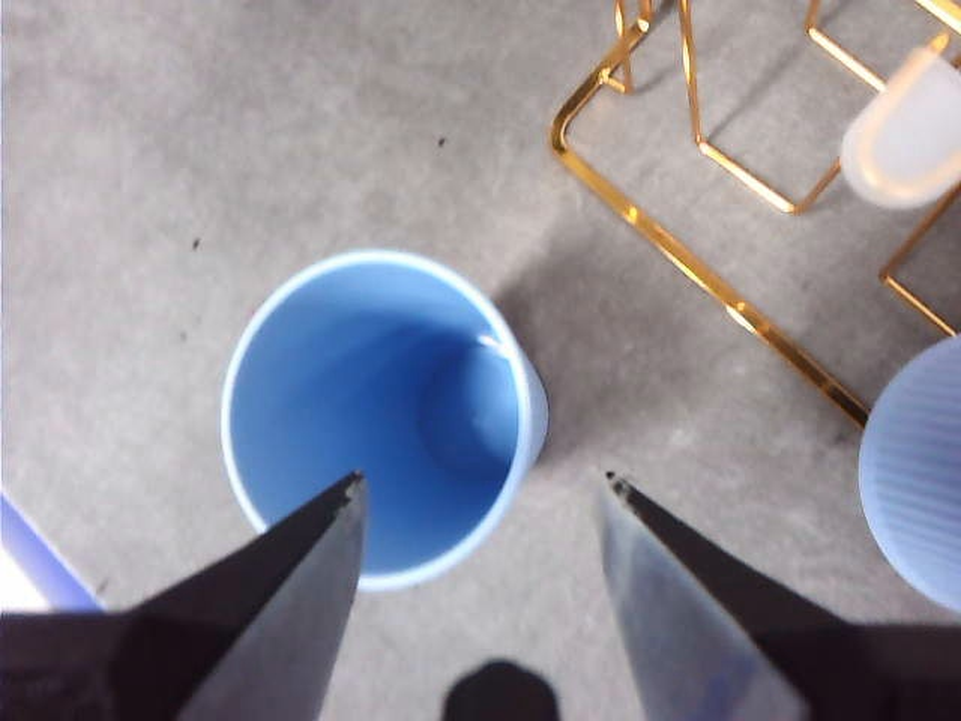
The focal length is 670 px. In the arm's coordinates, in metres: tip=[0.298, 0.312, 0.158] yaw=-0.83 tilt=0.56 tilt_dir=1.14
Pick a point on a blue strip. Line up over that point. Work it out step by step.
Blue strip: at (35, 556)
Where the gripper would land: (579, 487)
Error right in the picture ≈ -0.257 m
Error up in the picture ≈ -0.040 m
Picture right, in the arm's axes = (cos(yaw), sin(yaw)) = (cos(-0.83), sin(-0.83)) = (0.675, -0.738)
Picture up, in the arm's axes = (-sin(yaw), cos(yaw)) = (0.738, 0.675)
Move = error right * picture right + error up * picture up = -0.257 * (0.675, -0.738) + (-0.040) * (0.738, 0.675) = (-0.203, 0.163) m
New position = tip + move = (0.298, 0.312) + (-0.203, 0.163) = (0.095, 0.475) m
Length of the move = sqrt((-0.203)^2 + 0.163^2) = 0.260 m
Lined up before the move (within 0.02 m)? 0.260 >= 0.02, so no
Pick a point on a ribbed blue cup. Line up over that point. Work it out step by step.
Ribbed blue cup: at (909, 464)
Where the gripper would land: (579, 487)
Error right in the picture ≈ 0.094 m
Error up in the picture ≈ 0.011 m
Picture right, in the arm's axes = (cos(yaw), sin(yaw)) = (cos(-0.83), sin(-0.83)) = (0.675, -0.738)
Picture up, in the arm's axes = (-sin(yaw), cos(yaw)) = (0.738, 0.675)
Move = error right * picture right + error up * picture up = 0.094 * (0.675, -0.738) + 0.011 * (0.738, 0.675) = (0.072, -0.062) m
New position = tip + move = (0.298, 0.312) + (0.072, -0.062) = (0.370, 0.250) m
Length of the move = sqrt(0.072^2 + (-0.062)^2) = 0.095 m
Lined up before the move (within 0.02 m)? 0.095 >= 0.02, so no
